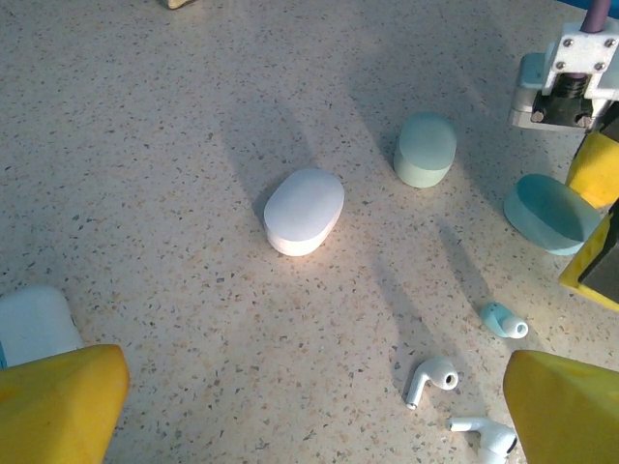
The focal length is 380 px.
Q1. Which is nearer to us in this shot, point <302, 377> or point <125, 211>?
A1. Point <302, 377>.

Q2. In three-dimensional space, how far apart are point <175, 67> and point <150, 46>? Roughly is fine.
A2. About 38 mm.

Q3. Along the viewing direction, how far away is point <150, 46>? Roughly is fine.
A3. About 339 mm.

